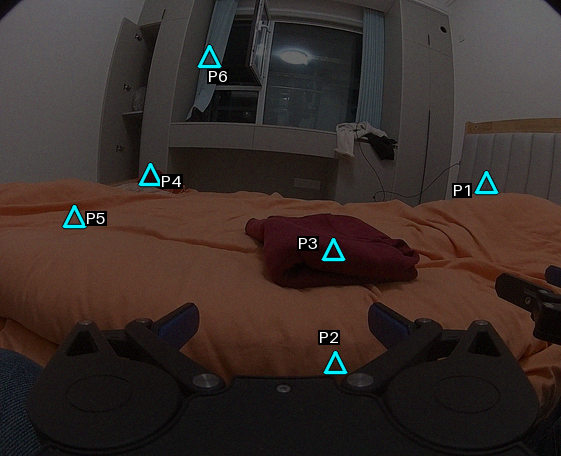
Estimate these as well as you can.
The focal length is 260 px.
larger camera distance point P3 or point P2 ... point P3
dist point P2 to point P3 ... 13.5 cm
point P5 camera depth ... 43.7 cm
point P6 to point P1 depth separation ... 83.8 cm
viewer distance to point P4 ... 130.6 cm
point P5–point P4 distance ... 97.3 cm
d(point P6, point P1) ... 254.7 cm
